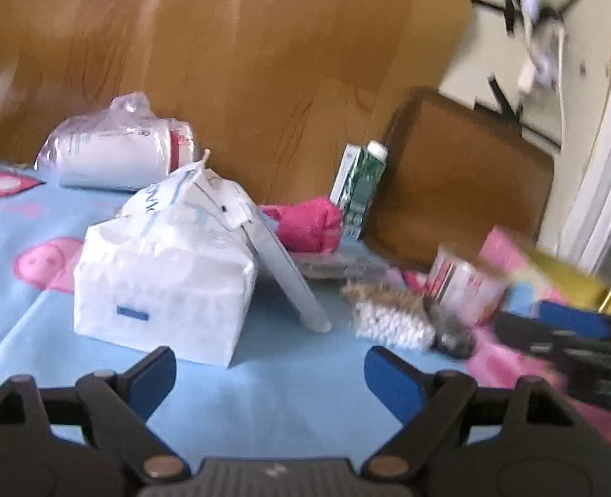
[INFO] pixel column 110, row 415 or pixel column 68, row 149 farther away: pixel column 68, row 149
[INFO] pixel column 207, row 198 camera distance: 22 centimetres
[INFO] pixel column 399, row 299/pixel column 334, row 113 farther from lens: pixel column 334, row 113
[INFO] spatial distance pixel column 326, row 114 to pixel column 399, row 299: 32 centimetres
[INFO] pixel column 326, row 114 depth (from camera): 51 centimetres
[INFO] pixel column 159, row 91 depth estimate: 45 centimetres
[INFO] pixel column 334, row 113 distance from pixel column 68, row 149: 35 centimetres
